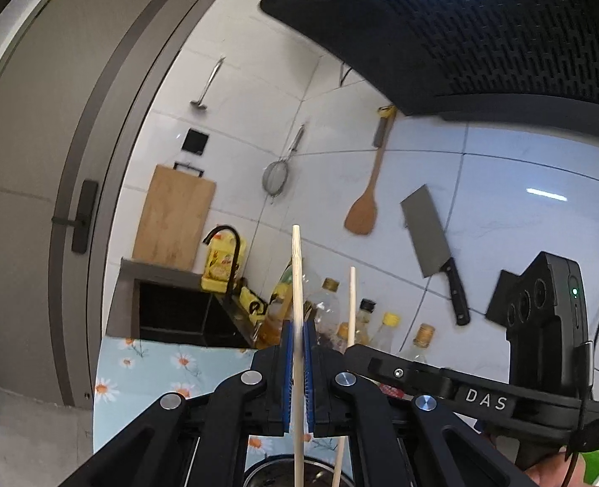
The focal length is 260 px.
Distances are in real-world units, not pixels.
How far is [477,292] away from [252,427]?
1.505 ft

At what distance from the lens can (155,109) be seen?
78.2 centimetres

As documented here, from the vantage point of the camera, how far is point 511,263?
1.105 ft

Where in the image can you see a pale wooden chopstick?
(297, 276)

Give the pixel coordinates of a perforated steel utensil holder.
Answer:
(257, 486)

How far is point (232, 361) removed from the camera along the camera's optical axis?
56.3cm

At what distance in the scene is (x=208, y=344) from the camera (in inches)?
35.91

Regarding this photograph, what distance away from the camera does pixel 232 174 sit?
1012 millimetres

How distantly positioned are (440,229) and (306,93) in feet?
3.137

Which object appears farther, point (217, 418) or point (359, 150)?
point (359, 150)

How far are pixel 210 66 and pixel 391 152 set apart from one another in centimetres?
80.6

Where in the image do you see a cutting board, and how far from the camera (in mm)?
[173,221], 912 mm

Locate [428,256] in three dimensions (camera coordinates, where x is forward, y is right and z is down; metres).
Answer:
(0.471, 0.257, 0.023)

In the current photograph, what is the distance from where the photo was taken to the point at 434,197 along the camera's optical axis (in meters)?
0.492

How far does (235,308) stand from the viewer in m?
0.914

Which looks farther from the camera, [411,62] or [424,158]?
[424,158]

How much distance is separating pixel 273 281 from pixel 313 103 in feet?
2.473

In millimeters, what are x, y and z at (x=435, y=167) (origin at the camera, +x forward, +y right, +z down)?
(501, 298, -174)

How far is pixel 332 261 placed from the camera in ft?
2.312

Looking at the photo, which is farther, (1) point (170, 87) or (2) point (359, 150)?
(1) point (170, 87)
